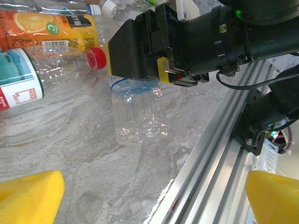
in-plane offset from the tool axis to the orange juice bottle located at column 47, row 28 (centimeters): left 14.1, then up 6.9
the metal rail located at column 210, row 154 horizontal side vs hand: right
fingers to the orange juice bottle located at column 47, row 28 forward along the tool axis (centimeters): 19.1
